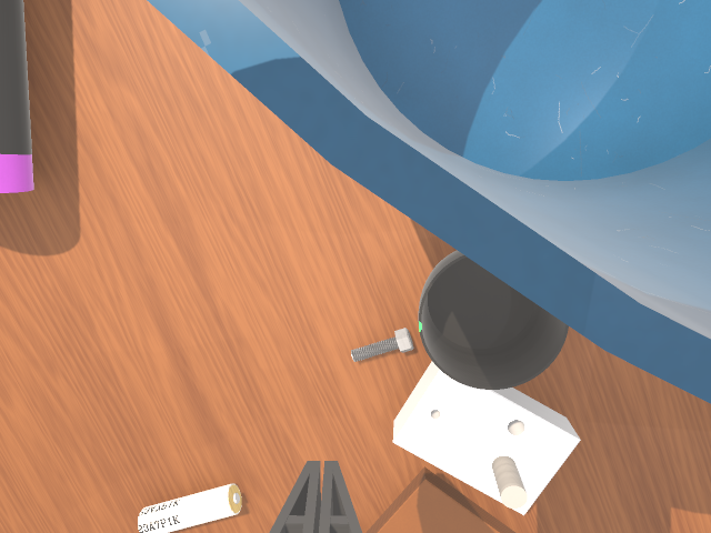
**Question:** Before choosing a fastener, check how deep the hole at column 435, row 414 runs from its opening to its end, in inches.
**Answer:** 0.3 in

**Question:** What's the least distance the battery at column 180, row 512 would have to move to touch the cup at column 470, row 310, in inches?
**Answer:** 5.0 in

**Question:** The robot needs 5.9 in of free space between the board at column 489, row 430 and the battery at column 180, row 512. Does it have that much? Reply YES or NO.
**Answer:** NO

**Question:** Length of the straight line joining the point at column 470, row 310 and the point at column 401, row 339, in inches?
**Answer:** 1.3 in

